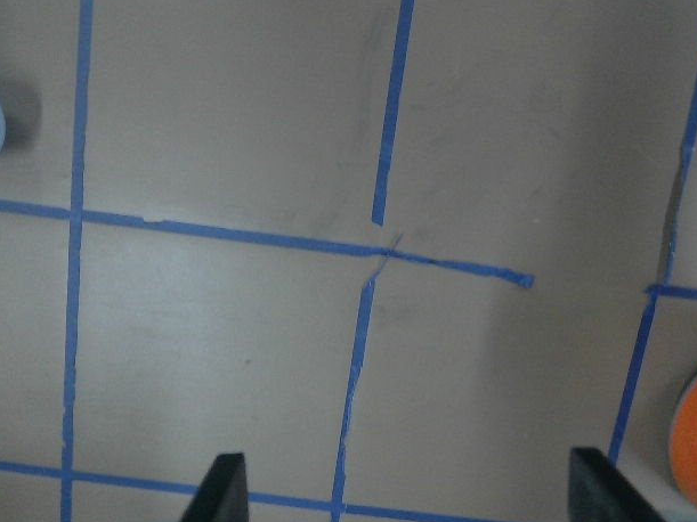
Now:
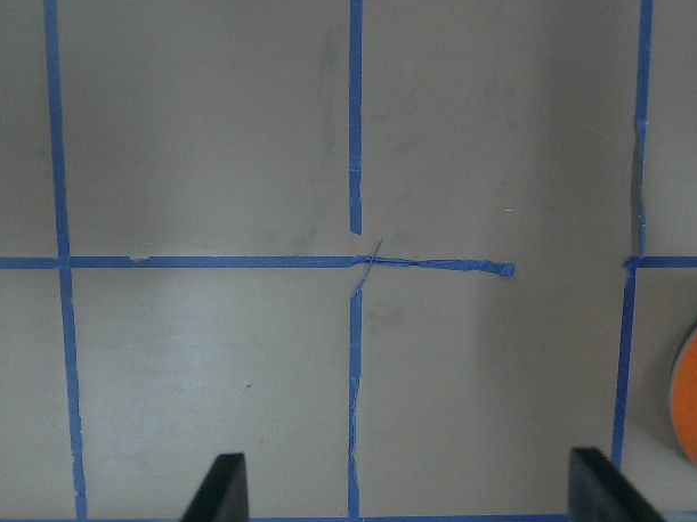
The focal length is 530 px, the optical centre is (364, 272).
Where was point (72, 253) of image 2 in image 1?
[85, 206]
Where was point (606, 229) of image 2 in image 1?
[633, 253]
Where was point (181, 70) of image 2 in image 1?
[218, 29]
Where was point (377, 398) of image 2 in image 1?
[375, 391]
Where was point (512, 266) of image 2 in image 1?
[532, 277]
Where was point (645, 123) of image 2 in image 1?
[691, 149]
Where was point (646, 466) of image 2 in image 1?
hidden
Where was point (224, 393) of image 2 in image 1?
[222, 366]
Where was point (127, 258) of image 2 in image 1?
[140, 218]
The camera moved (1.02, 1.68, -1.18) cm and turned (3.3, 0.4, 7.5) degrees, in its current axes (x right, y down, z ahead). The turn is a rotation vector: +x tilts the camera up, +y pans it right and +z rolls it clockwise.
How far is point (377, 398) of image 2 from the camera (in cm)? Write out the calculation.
Match in image 1: (375, 391)
Lens distortion: small
Corrected for the turn = (375, 391) rotated by (-3.3, -0.4, -7.5) degrees = (389, 421)
Parallax in y = 421 − 398 = 23 px
Pixels from centre = 421 − 272 = 149 px
Depth = (focal length × move down − pixels from centre × move ahead) ÷ parallax = (530 × 1.68 − 149 × (-1.18)) ÷ 23 = (890.4 − (-175.82)) ÷ 23 = 1066.22 ÷ 23 = 46.4 cm
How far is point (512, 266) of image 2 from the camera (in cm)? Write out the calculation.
Match in image 1: (532, 277)
Lens distortion: small
Corrected for the turn = (532, 277) rotated by (-3.3, -0.4, -7.5) degrees = (529, 286)
Parallax in y = 286 − 266 = 20 px
Pixels from centre = 286 − 272 = 14 px
Depth = (focal length × move down − pixels from centre × move ahead) ÷ parallax = (530 × 1.68 − 14 × (-1.18)) ÷ 20 = (890.4 − (-16.52)) ÷ 20 = 906.92 ÷ 20 = 45.3 cm
